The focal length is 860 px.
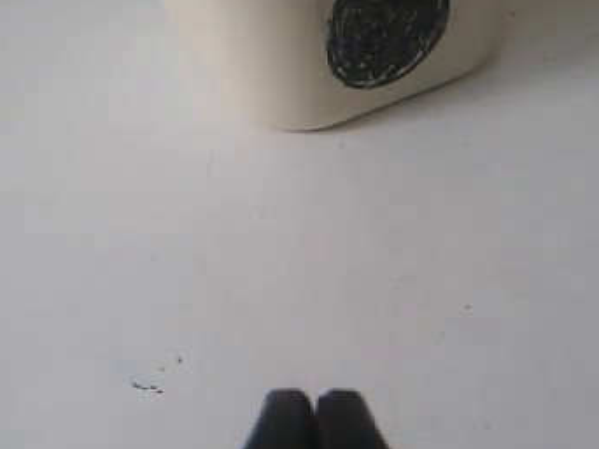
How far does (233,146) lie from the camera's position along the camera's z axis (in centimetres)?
47.4

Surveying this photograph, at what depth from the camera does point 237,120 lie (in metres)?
0.49

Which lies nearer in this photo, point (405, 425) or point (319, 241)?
point (405, 425)

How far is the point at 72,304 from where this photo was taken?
39.2 cm

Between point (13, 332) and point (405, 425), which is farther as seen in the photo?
point (13, 332)

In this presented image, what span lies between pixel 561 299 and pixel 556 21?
236mm

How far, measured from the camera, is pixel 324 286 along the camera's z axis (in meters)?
0.37

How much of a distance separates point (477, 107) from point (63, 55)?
0.972 feet

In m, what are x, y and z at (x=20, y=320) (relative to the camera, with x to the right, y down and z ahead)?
(-0.126, 0.043, 0.390)

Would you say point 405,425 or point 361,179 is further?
point 361,179

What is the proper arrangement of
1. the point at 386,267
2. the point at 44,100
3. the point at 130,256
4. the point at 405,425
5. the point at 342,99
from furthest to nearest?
1. the point at 44,100
2. the point at 342,99
3. the point at 130,256
4. the point at 386,267
5. the point at 405,425

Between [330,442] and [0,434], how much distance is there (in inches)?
10.72

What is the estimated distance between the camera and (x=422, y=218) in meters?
0.40

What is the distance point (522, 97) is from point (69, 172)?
0.823 ft

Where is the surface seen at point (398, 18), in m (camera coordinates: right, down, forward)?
(0.050, -0.103, 0.432)

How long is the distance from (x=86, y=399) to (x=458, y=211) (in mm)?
183

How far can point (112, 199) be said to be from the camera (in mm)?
453

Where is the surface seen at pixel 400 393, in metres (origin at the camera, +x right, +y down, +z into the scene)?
(0.037, 0.062, 0.318)

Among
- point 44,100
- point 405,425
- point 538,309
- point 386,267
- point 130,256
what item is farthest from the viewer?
point 44,100

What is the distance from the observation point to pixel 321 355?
341 mm

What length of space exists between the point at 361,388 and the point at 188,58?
308mm

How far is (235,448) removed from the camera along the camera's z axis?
0.31 metres

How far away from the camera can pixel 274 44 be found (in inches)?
16.60
